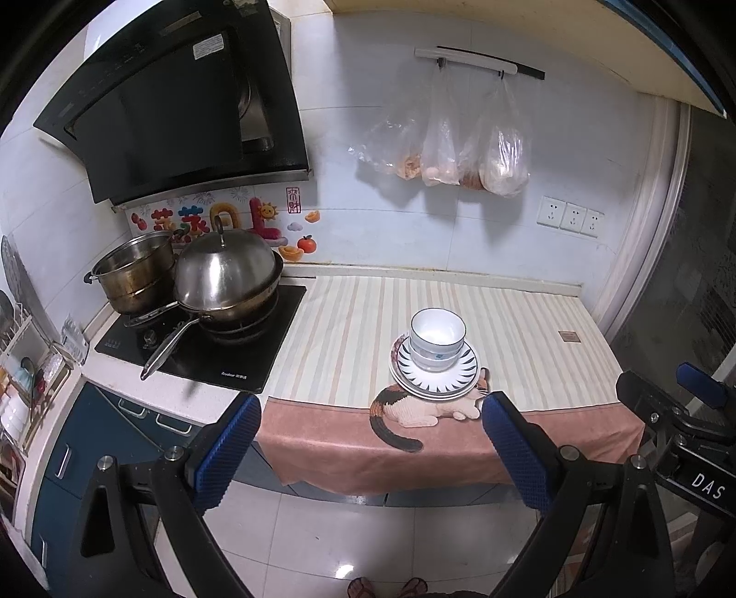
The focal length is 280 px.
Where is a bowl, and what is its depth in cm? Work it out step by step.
Location: (438, 330)
Endpoints: (410, 327), (464, 339)
Size in the image = √((464 - 410)² + (339 - 327)²) = 55 px
Physical size ≈ 11.5 cm
Distance = focal length · physical size / size in the image = 280 · 11.5 / 55 = 58.5 cm
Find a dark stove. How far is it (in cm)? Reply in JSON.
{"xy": [241, 366], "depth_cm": 63.0}
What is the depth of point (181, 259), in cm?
57.3
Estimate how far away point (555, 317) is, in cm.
79.9
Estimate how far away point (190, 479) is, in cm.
6.2
